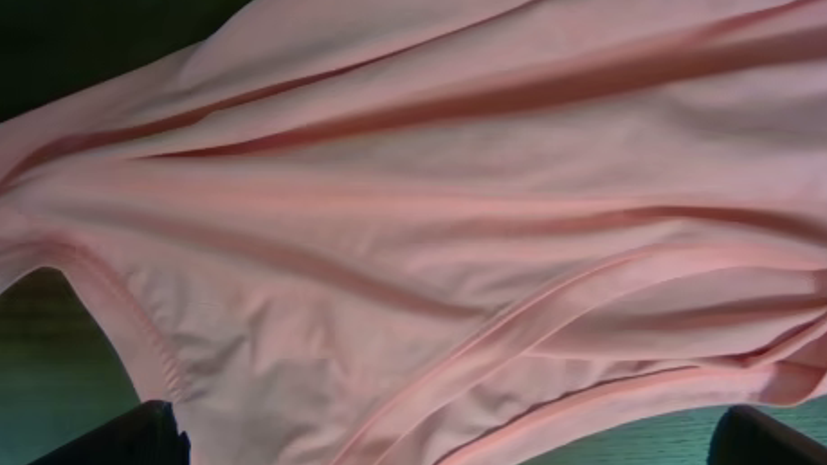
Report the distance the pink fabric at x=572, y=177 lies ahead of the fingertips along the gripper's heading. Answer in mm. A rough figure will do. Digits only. 201
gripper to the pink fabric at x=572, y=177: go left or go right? right
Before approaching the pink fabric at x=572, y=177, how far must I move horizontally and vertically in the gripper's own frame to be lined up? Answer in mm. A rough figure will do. 61 right; 30 down
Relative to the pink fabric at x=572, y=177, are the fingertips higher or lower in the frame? lower
